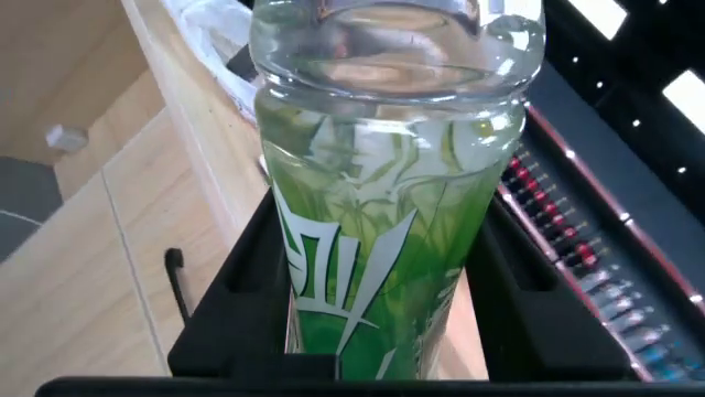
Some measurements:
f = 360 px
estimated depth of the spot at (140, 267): 0.405 meters
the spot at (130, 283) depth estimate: 0.408 meters
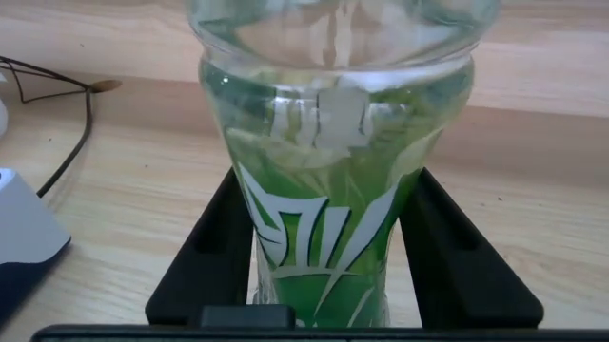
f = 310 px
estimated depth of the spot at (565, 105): 0.361 meters
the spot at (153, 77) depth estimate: 0.505 meters
